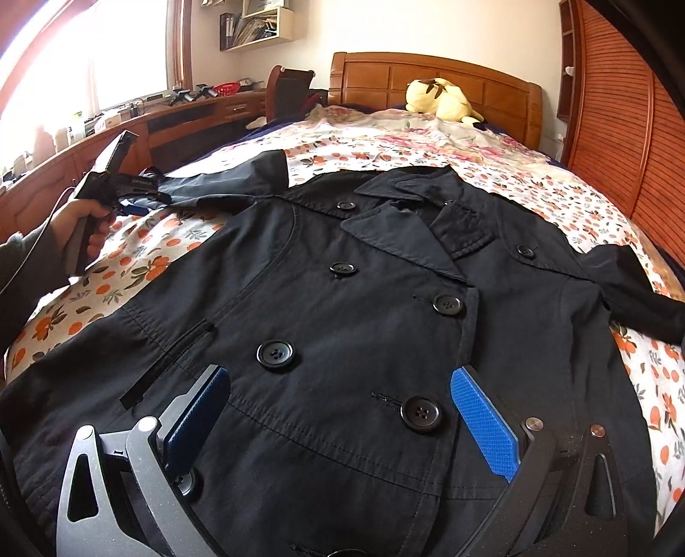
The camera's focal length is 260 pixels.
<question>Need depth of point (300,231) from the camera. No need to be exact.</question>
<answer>11 inches</answer>
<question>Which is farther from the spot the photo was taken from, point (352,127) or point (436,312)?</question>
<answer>point (352,127)</answer>
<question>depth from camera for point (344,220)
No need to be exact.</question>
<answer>12 inches</answer>
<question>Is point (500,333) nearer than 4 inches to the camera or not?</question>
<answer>no</answer>
